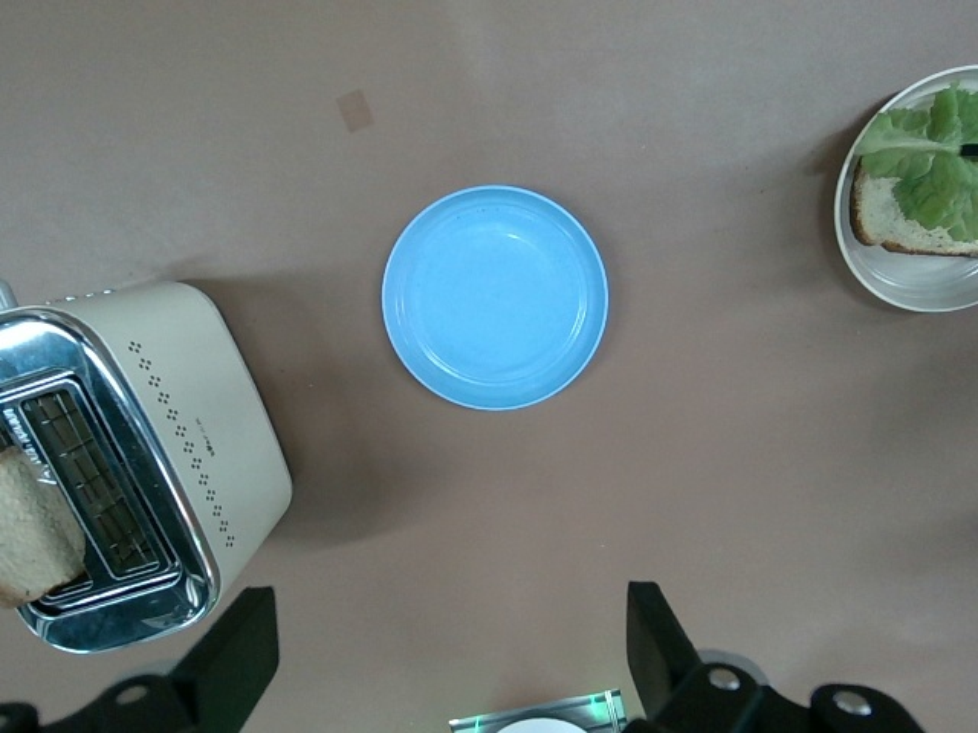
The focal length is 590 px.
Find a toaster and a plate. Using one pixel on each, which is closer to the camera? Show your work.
Toaster: at (130, 400), depth: about 38.6 cm
Plate: at (494, 298), depth: about 53.5 cm
Comparison: 38.6 < 53.5
Answer: toaster
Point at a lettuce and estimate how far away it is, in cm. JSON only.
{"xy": [911, 145], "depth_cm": 47.2}
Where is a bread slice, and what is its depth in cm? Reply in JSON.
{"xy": [42, 538], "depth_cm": 40.0}
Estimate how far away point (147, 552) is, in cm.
42.2
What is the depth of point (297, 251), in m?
0.533
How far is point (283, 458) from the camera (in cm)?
56.9
